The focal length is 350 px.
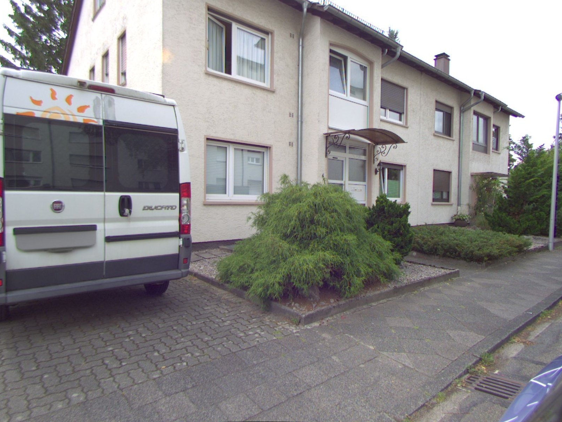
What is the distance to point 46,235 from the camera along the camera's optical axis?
10.6 feet

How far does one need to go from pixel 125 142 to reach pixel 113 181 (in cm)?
44

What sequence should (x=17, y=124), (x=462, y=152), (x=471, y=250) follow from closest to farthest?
(x=17, y=124) < (x=471, y=250) < (x=462, y=152)

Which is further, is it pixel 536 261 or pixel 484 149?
pixel 484 149

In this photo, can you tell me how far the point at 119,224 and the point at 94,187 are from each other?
0.46 m

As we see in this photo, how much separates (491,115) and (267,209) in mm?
16775

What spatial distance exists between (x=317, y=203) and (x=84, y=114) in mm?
2978

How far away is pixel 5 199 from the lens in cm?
298

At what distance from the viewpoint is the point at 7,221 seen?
3041 millimetres

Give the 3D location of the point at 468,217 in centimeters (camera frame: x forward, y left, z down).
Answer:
(1556, -807, 28)

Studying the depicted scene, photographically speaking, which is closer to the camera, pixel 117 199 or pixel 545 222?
pixel 117 199

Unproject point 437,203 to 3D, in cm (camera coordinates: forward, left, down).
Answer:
(1491, -652, -29)

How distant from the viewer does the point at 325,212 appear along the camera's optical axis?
4777mm

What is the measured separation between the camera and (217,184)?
8.04m

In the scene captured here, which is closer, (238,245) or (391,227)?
(238,245)

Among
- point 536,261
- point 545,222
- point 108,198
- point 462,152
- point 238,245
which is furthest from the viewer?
point 462,152

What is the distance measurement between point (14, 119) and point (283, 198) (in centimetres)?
340

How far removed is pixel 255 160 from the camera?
873cm

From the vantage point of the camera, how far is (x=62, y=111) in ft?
10.9

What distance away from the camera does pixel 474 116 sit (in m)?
16.0

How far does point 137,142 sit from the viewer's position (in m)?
3.74

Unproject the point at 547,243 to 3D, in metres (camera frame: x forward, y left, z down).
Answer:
(10.66, -7.77, 0.93)

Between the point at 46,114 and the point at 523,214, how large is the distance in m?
13.8
